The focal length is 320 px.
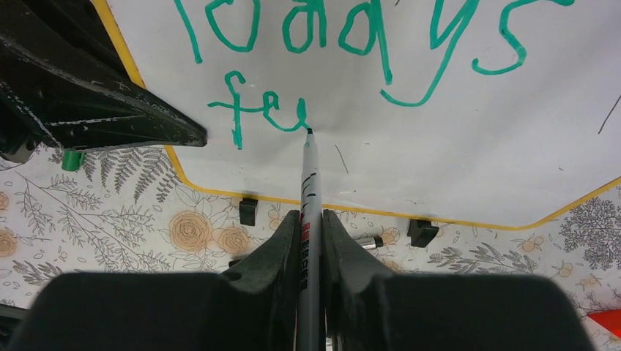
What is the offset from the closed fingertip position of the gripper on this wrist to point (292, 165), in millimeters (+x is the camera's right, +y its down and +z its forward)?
(-14, -28, 71)

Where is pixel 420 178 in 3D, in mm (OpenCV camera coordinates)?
(74, -1, 220)

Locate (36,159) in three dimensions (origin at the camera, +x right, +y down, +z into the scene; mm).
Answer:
(-247, -17, 278)

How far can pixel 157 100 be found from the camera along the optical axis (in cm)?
17.2

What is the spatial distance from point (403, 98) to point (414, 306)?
0.142 metres

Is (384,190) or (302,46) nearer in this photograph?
(302,46)

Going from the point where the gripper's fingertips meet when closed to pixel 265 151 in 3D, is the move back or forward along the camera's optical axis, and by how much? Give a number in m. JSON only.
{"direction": "forward", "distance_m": 0.059}

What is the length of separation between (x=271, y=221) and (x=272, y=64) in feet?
0.565

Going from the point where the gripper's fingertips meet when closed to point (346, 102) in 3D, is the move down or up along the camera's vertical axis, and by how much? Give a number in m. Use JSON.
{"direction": "up", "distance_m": 0.058}

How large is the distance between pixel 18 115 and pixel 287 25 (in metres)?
0.145

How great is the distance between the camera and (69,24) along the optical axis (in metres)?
0.145

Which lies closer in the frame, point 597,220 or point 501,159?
point 501,159

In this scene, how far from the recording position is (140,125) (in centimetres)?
18.2

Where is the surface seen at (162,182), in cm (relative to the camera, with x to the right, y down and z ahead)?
(-13.6, 0.3, 28.4)

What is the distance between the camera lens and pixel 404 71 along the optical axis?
5.70 inches

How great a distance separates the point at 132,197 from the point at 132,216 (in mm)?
17

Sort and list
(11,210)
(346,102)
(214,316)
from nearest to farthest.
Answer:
(214,316) → (346,102) → (11,210)

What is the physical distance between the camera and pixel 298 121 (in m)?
0.181

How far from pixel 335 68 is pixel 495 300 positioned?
0.431 ft

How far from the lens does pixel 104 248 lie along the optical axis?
29.3 centimetres

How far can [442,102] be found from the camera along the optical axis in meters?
0.159

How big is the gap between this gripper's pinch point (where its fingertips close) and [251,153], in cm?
8.2

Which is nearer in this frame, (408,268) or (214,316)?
(214,316)

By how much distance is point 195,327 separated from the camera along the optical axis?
0.031m

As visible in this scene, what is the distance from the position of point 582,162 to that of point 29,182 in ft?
1.405

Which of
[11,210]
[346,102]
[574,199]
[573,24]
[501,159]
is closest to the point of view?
[573,24]

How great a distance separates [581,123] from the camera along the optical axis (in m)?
0.162
